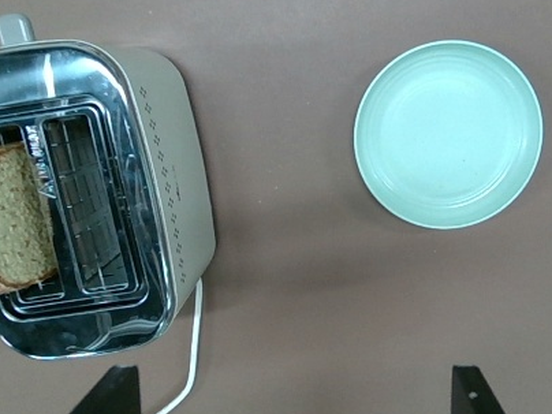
If I poke the blue plate at (450, 116) on its right side, will it slide toward the centre of the photo?
Answer:
Yes
To separate the toaster from the gripper, is it good advice to move the toaster toward the camera image's left?
Answer:
Yes
